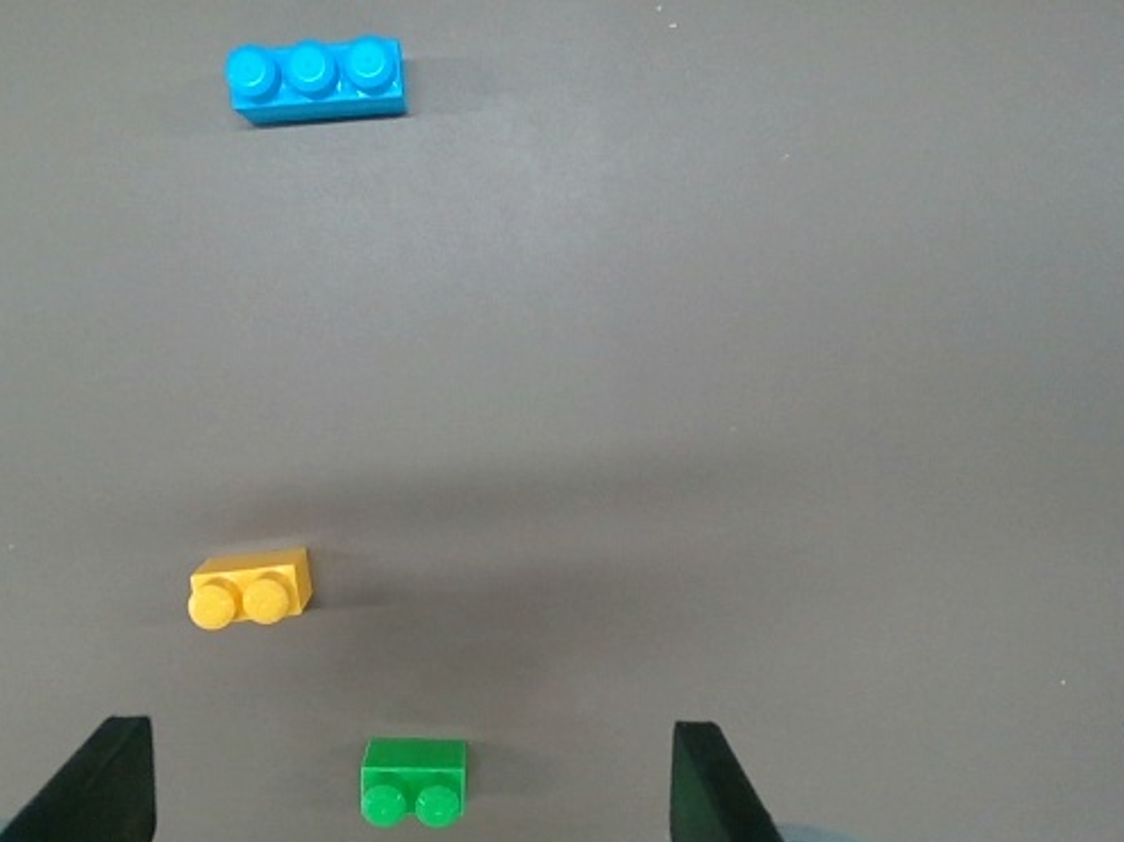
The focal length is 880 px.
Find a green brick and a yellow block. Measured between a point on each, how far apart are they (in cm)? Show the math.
Green brick: pixel (418, 781), depth ≈ 52.8 cm
Yellow block: pixel (255, 591), depth ≈ 50.0 cm
Difference in the image plane ≈ 15.1 cm
Depth difference = 52.8 − 50.0 = 2.8 cm
Distance = √(difference in the image plane² + depth difference²) = √(15.1² + 2.8²) = 15.4 cm
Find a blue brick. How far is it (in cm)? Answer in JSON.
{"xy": [316, 78], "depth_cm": 47.1}
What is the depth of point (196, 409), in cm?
54.0
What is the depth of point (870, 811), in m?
0.574
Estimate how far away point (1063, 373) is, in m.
0.538
